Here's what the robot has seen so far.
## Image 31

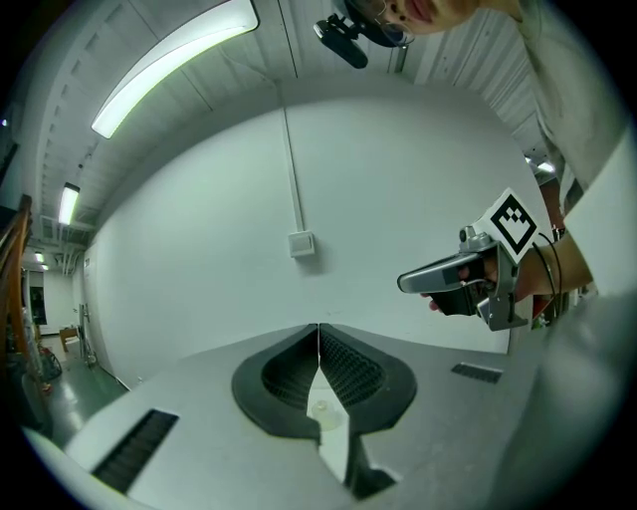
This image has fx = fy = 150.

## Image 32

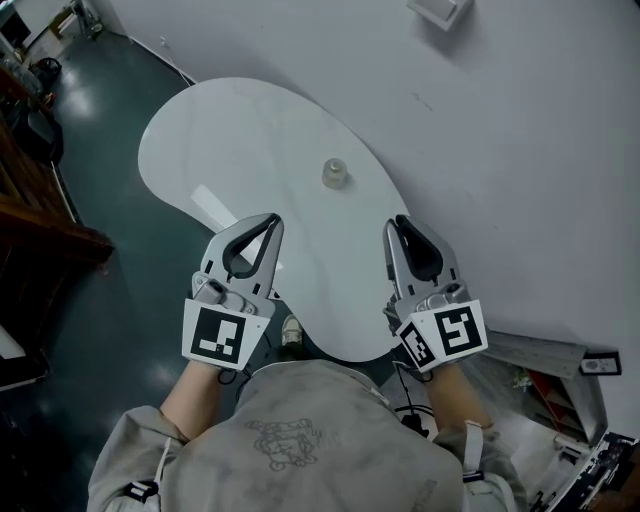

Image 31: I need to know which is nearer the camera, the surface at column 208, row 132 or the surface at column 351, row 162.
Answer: surface at column 351, row 162
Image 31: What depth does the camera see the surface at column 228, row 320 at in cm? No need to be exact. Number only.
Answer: 58
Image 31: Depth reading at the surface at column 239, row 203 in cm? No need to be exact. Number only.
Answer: 62
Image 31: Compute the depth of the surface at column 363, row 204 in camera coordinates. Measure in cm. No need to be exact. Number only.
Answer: 56
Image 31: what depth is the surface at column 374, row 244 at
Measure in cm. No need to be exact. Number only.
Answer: 54
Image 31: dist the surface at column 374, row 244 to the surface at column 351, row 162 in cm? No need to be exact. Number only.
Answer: 37
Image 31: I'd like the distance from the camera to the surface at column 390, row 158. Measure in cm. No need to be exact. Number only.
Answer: 57
